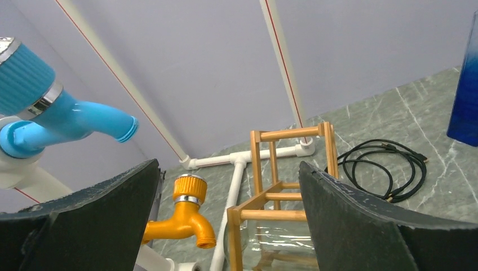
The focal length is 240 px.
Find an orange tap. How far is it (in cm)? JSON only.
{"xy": [186, 224], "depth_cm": 25.3}
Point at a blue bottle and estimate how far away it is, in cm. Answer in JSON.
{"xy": [462, 132], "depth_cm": 51.1}
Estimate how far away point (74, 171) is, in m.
0.52
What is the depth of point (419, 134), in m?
0.58
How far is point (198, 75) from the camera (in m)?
0.66
